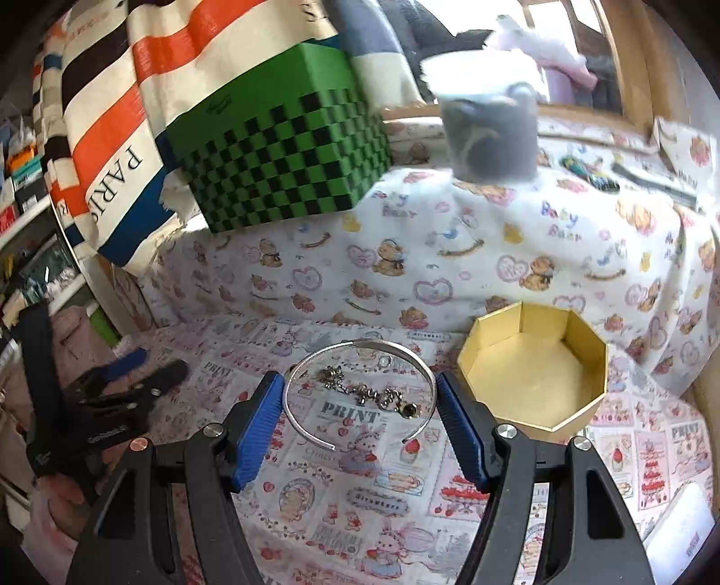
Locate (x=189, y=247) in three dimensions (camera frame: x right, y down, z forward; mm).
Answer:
(-241, -79, 330)

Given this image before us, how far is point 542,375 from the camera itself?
0.192m

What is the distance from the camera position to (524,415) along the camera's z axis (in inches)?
6.79

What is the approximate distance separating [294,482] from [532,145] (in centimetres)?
31.9

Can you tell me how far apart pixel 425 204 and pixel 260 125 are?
139 mm

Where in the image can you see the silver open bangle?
(297,374)

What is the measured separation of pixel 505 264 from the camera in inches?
7.97

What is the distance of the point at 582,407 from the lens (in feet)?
0.506

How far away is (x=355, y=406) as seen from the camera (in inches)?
8.97

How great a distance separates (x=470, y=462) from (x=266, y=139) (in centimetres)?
22.4

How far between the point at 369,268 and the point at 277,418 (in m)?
0.174

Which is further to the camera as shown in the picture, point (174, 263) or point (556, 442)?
point (174, 263)

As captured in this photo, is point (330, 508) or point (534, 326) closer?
point (330, 508)

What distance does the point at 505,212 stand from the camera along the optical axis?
0.171 metres

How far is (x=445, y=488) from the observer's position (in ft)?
0.501

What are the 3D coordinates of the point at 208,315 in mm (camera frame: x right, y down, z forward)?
(-254, 19, 412)

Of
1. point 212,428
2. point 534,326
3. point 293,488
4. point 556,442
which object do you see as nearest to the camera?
point 212,428

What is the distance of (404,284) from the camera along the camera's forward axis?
0.251 metres
